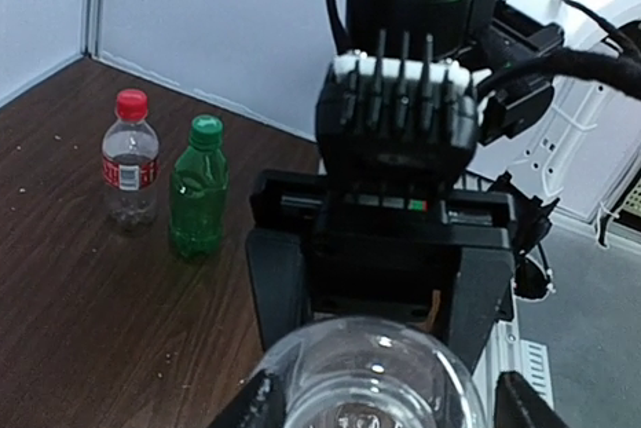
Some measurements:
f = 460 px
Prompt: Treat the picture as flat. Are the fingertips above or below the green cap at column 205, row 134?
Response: The fingertips appear below the green cap at column 205, row 134 in the picture.

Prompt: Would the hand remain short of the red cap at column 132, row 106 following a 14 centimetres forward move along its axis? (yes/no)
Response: yes

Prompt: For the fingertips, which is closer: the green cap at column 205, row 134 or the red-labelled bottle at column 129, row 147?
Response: The green cap is nearest.

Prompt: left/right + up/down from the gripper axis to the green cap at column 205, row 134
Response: In gripper coordinates, pointing the fingers straight at the green cap at column 205, row 134 calls for a shift of 16 centimetres to the left and 6 centimetres down.

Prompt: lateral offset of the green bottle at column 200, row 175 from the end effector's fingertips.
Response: Roughly 18 centimetres to the left.

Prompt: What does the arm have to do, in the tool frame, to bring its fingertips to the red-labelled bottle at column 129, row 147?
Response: You'd move 26 centimetres to the left, 8 centimetres down and 31 centimetres forward.

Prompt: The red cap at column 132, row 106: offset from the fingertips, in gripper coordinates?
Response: Measured from the fingertips in the gripper's frame, the red cap at column 132, row 106 lies 24 centimetres to the left, 3 centimetres down and 31 centimetres forward.

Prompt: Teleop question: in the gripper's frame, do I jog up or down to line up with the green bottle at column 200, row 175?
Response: For pointing at the green bottle at column 200, row 175, the required vertical shift in the tool frame is down.

